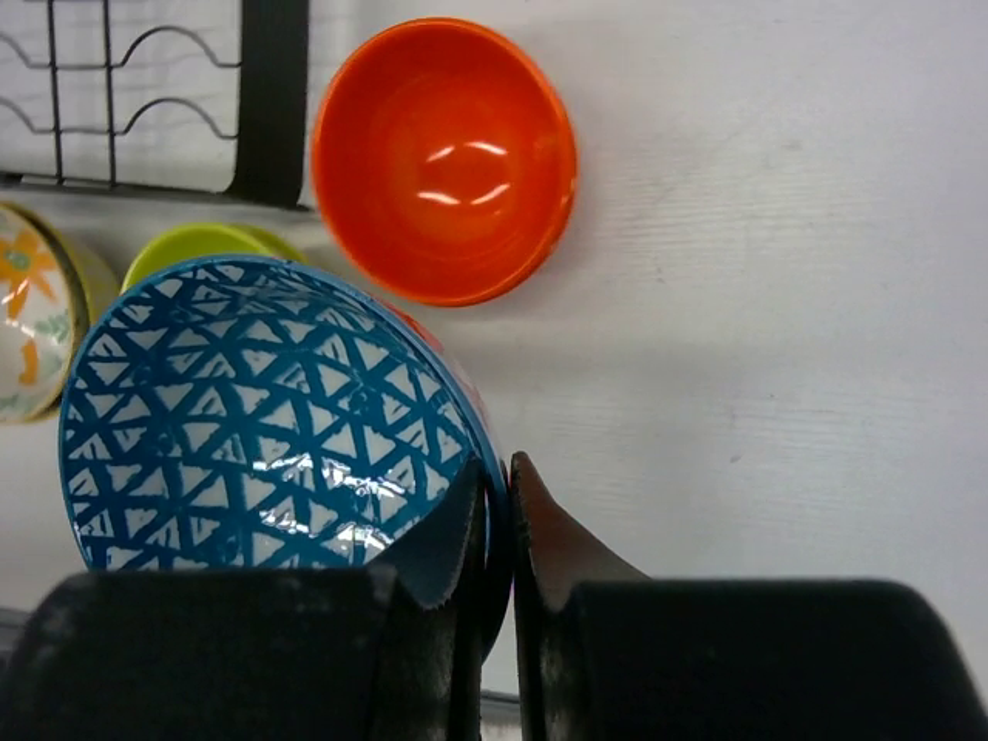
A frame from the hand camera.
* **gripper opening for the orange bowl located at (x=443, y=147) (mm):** 113
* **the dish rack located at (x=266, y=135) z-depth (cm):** 28.0
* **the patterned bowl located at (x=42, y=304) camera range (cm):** 36.7
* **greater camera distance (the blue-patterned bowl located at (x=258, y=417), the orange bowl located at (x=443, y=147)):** orange bowl
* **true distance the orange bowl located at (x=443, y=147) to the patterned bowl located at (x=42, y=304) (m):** 0.277
